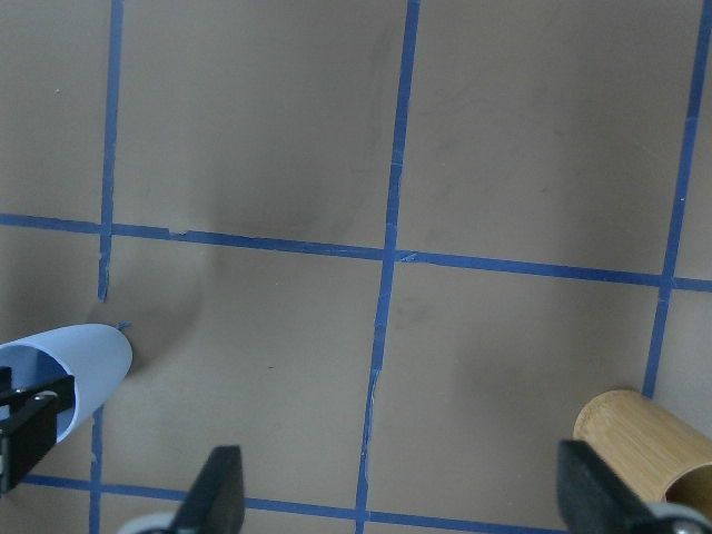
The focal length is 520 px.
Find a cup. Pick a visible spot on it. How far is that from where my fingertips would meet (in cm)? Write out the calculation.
Where the fingertips would meet: pixel (396, 453), depth ≈ 16.0 cm
Cup: pixel (92, 353), depth ≈ 39.1 cm
Ahead = object depth − fingertip depth = 39.1 − 16.0 = 23.1 cm
Right of the fingertips ≈ -21.2 cm
Down from the fingertips ≈ 0.8 cm
Total distance = √(ahead² + right² + down²) = √(23.1² + (-21.2)² + 0.8²) = 31.4 cm
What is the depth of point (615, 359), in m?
0.448
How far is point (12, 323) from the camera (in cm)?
46.0
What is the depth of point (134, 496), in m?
0.476
